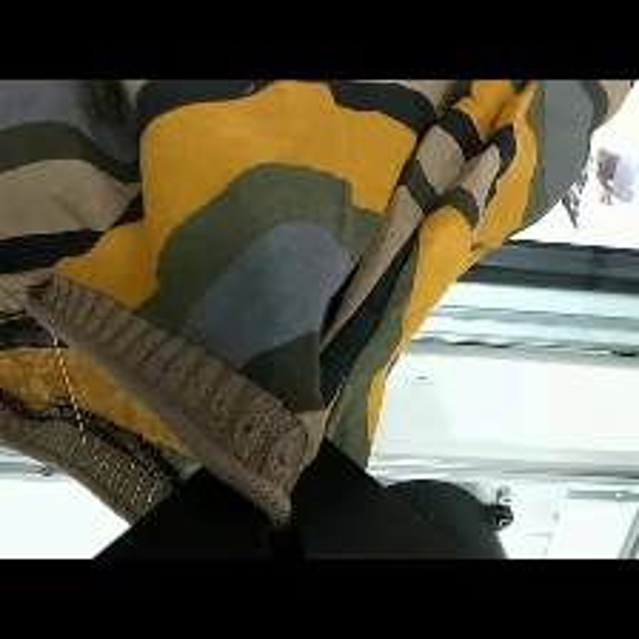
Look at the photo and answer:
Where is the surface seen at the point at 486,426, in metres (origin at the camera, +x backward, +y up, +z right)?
(-0.421, -0.046, 0.135)

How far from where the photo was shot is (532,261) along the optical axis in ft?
1.218

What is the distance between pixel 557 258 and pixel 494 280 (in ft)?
0.118

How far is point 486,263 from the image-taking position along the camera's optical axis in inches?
14.61

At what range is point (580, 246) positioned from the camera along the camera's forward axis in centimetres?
36.8

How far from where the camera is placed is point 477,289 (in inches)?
14.91

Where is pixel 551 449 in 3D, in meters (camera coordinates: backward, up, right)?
(-0.430, -0.062, 0.180)

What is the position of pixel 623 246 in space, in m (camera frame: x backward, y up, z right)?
(-0.369, 0.061, 0.194)

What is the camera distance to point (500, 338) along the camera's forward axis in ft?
1.289

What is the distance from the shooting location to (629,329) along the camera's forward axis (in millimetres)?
392

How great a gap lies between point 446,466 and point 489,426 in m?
0.039

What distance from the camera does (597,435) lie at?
16.76 inches

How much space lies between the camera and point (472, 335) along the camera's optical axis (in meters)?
0.392

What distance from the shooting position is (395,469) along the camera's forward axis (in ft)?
1.417

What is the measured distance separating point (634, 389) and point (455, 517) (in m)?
0.138

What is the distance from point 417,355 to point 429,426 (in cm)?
5.3

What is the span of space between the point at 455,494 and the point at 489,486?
2.5 centimetres

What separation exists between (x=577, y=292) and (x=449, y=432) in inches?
4.52
